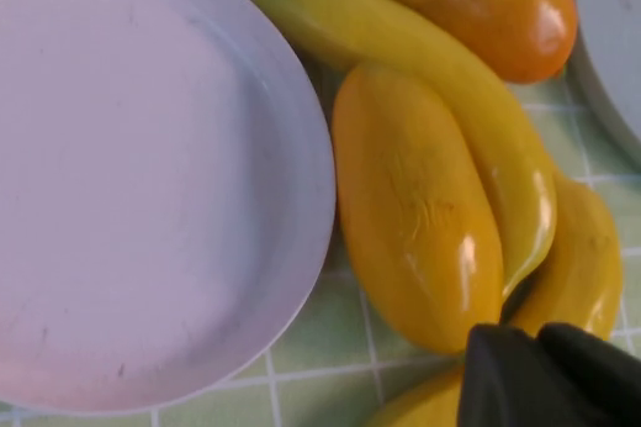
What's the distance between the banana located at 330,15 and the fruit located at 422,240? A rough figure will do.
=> The 3D distance between the banana located at 330,15 and the fruit located at 422,240 comes to 107 millimeters.
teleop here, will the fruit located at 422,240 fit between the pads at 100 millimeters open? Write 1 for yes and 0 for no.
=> 1
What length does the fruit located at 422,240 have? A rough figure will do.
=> Measured end to end, the fruit located at 422,240 is approximately 122 millimeters.
